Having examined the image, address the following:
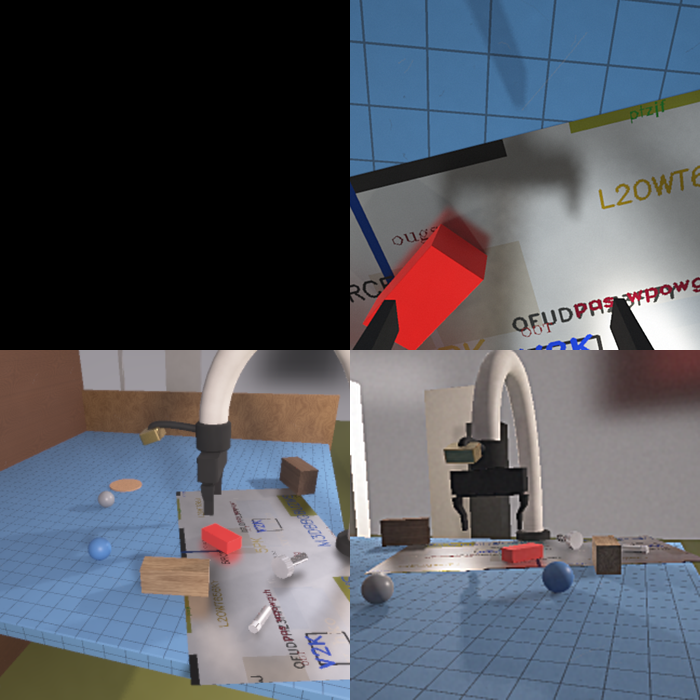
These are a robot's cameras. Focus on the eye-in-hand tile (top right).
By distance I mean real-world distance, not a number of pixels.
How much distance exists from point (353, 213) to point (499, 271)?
101 millimetres

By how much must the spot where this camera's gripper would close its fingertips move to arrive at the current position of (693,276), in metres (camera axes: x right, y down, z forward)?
(0.128, 0.004, 0.069)

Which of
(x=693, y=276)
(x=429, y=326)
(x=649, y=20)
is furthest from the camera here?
(x=693, y=276)

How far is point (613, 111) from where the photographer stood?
7.27 inches

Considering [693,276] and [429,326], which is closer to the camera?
[429,326]

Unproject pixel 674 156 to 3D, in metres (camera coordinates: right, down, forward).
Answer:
(0.090, -0.011, 0.195)

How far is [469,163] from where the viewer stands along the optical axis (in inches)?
7.60

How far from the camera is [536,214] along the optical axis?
0.675ft

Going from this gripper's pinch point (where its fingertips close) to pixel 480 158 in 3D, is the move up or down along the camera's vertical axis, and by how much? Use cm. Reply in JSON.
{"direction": "up", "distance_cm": 7.8}

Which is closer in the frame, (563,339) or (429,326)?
(429,326)

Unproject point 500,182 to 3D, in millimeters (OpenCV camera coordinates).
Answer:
(-15, 5, 198)

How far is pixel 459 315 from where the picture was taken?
23.2 centimetres

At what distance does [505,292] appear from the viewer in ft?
0.742

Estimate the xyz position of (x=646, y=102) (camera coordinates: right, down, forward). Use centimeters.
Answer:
(6.9, -4.1, 18.3)

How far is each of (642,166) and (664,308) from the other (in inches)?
4.48

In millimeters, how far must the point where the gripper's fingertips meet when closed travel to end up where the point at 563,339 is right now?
110

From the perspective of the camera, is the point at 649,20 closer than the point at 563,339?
Yes

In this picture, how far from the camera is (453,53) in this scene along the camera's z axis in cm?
17.2

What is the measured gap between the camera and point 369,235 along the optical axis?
20.8cm

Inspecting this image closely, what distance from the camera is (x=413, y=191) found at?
19.8 cm

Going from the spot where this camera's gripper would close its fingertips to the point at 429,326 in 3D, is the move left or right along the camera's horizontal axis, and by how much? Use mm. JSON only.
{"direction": "left", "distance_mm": 51}

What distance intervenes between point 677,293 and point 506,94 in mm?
184

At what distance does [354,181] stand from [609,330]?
0.206m

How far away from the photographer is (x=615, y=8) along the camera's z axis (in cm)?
16.6

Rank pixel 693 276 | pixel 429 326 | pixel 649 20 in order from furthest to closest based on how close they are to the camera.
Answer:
pixel 693 276 > pixel 429 326 > pixel 649 20

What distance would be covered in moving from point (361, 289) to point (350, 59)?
150mm
